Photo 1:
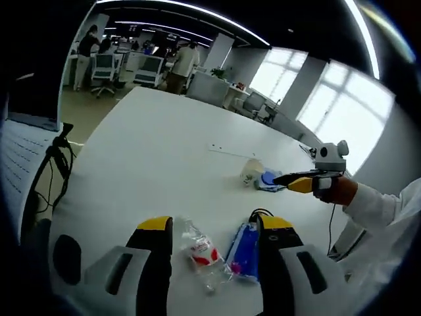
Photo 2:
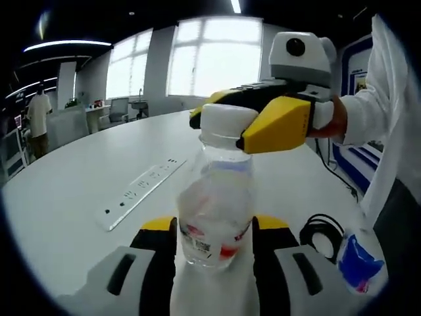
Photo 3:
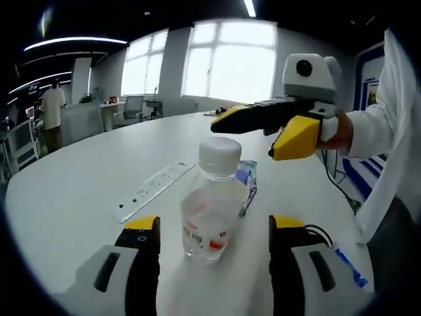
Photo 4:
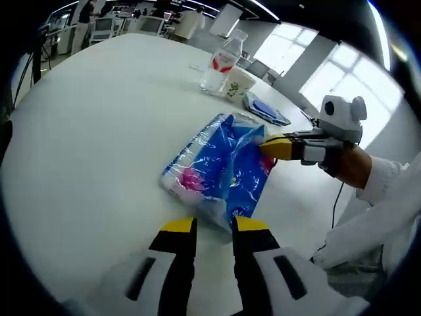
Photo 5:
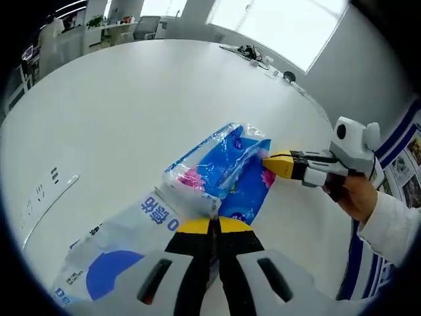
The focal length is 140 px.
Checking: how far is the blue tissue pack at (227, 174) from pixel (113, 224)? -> about 123 mm
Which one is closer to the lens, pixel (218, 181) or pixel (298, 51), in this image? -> pixel (218, 181)
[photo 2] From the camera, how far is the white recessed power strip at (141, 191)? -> about 246 mm
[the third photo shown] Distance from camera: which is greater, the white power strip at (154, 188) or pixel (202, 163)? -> the white power strip at (154, 188)
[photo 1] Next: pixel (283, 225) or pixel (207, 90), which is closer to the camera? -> pixel (283, 225)
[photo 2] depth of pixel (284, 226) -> about 83 mm
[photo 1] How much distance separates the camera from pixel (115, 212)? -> about 218 mm
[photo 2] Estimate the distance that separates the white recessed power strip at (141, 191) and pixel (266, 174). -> about 322 mm
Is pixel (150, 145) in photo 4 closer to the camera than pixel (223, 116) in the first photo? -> yes
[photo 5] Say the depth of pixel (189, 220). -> about 117 mm
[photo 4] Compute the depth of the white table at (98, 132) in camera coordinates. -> about 123 mm
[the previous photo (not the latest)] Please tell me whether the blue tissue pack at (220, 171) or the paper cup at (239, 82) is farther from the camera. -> the paper cup
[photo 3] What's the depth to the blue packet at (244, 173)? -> about 393 mm
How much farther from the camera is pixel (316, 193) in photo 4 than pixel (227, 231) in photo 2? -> 217 mm
